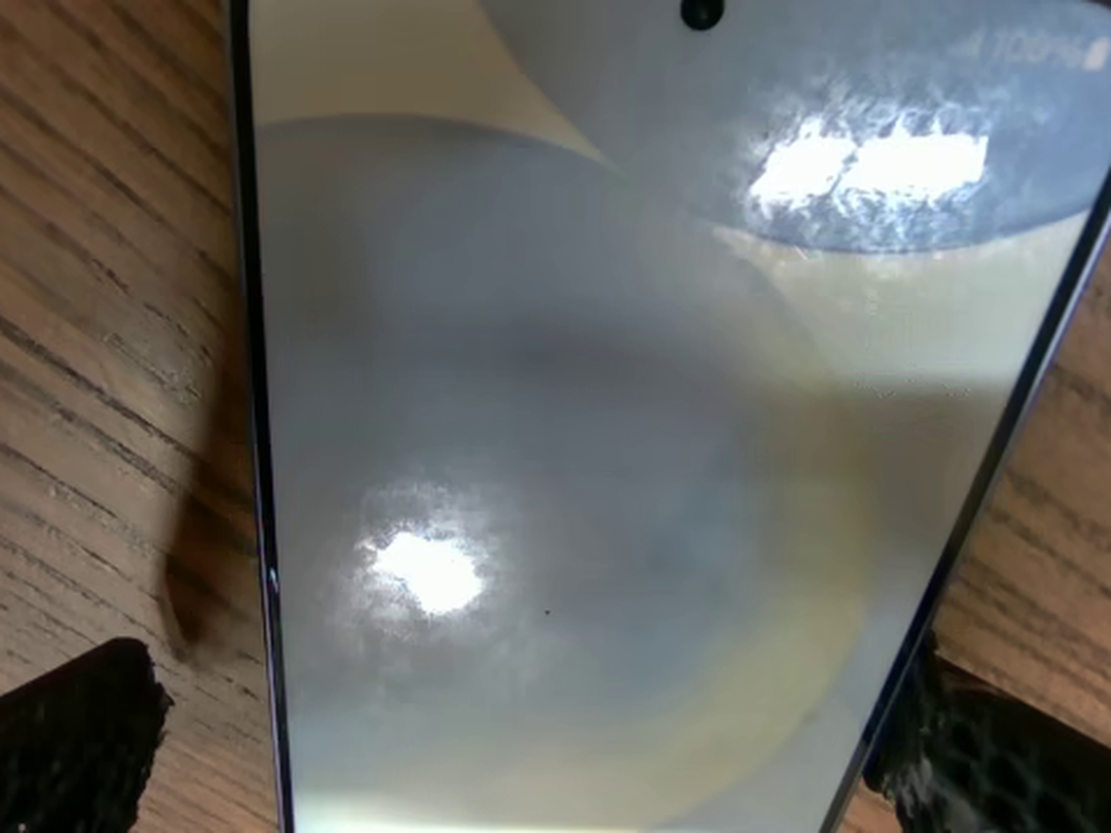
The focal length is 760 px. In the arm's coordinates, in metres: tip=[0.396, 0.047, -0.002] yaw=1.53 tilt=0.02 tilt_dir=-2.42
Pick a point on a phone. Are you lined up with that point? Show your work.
Phone: pixel (672, 244)
Spot straight below the gripper: (520, 671)
Gap right in the picture ≈ 0.014 m
Gap up in the picture ≈ 0.056 m
Picture right, in the arm's axes = (cos(yaw), sin(yaw)) = (cos(1.53), sin(1.53)) = (0.041, 0.999)
Picture up, in the arm's axes = (-sin(yaw), cos(yaw)) = (-0.999, 0.041)
Move = gap right × picture right + gap up × picture up = 0.014 × (0.041, 0.999) + 0.056 × (-0.999, 0.041) = (-0.055, 0.016) m
New position = tip + move = (0.396, 0.047) + (-0.055, 0.016) = (0.341, 0.063) m
Length of the move = √((-0.055)² + 0.016²) = 0.057 m
Lined up (within 0.02 m)? 0.057 ≥ 0.02, so no
